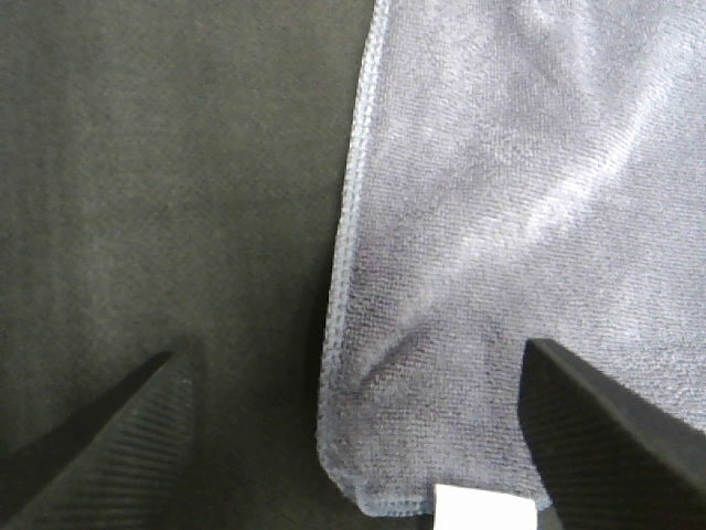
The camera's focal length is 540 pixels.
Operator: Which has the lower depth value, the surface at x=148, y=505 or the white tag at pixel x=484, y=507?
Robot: surface at x=148, y=505
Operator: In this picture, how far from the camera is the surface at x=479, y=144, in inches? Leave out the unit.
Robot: 6.7
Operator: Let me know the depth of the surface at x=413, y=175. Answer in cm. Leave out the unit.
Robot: 16.5
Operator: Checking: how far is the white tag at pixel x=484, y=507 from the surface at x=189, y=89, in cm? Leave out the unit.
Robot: 14.3
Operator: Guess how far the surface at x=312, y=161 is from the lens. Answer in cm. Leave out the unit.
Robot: 16.1
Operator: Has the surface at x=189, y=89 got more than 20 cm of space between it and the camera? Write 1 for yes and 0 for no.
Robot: 0
